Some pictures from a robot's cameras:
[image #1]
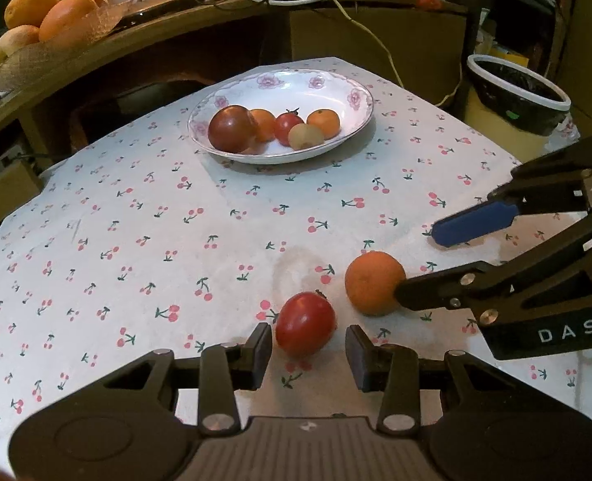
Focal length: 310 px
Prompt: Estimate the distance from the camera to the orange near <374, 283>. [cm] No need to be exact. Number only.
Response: 16

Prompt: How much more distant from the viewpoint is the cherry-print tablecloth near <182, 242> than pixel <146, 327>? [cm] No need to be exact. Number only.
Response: 4

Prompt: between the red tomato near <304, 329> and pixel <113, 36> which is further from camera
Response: pixel <113, 36>

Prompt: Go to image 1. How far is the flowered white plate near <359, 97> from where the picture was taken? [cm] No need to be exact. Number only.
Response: 28

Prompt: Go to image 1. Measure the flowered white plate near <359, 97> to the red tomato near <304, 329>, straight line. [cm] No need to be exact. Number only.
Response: 24

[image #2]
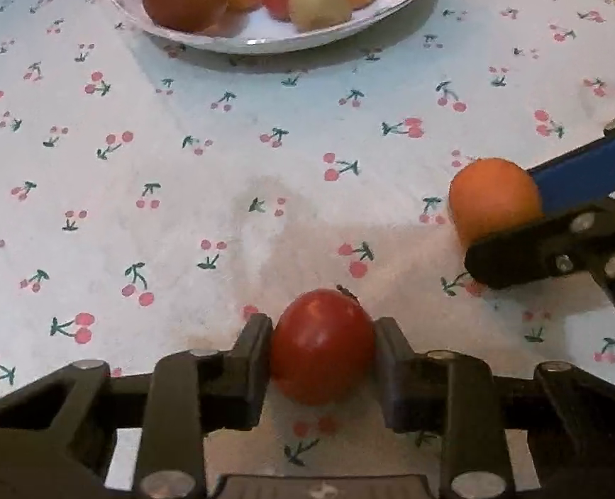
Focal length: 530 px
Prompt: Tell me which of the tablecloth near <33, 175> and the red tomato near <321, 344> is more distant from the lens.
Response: tablecloth

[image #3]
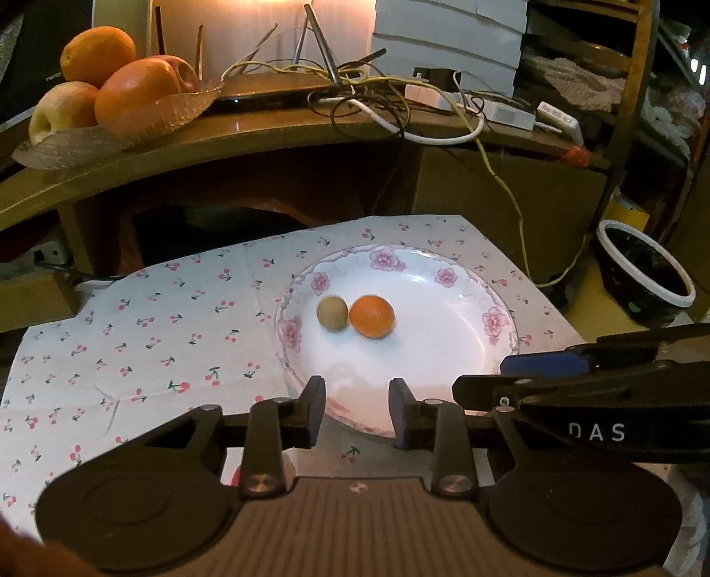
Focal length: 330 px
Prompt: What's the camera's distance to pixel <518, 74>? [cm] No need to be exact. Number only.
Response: 62

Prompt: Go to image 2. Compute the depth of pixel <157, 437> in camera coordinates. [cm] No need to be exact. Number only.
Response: 7

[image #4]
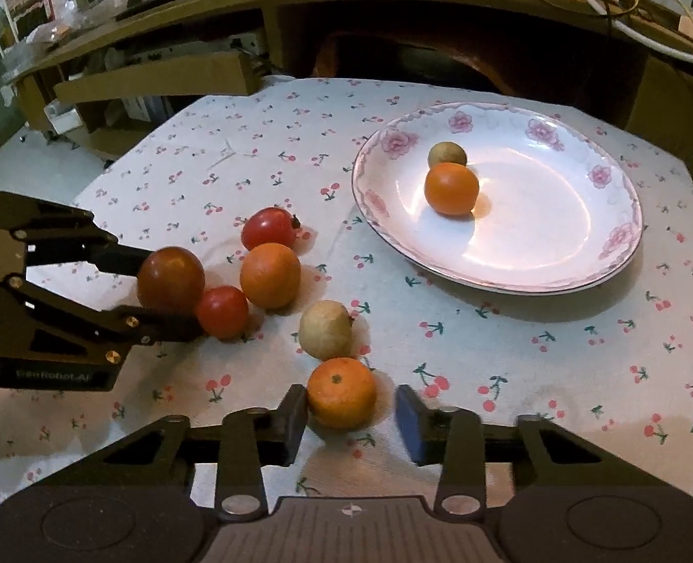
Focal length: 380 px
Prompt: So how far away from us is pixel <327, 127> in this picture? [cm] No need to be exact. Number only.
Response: 32

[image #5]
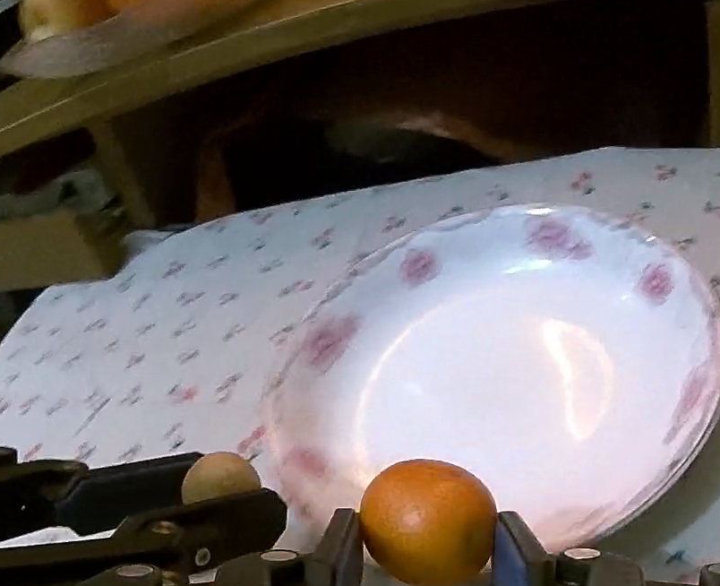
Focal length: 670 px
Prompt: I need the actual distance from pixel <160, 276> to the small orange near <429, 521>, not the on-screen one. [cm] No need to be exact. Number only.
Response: 35

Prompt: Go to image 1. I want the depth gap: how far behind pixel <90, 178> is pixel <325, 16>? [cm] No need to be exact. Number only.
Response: 9

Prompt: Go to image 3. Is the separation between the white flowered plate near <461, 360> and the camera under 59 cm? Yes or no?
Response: yes

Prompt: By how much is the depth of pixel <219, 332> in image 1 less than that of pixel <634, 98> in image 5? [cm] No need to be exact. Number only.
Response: 24

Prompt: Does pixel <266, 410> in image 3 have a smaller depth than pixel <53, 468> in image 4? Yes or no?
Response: yes

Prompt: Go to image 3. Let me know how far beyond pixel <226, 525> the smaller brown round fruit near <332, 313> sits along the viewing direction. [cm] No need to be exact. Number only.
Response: 20

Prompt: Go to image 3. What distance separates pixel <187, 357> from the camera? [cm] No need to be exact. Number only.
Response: 23

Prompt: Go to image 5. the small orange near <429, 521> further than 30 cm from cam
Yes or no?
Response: no

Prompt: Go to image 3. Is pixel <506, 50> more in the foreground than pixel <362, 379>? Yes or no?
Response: no

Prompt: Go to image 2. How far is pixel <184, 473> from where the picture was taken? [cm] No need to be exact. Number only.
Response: 7

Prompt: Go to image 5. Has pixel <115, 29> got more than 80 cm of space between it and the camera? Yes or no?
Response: no

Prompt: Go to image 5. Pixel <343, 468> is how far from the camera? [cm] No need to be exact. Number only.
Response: 25

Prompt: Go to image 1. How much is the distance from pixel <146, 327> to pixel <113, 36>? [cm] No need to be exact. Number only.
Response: 36

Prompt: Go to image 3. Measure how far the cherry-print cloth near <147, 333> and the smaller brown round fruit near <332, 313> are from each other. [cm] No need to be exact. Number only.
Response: 17

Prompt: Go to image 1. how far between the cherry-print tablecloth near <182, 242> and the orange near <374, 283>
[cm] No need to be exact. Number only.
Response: 14

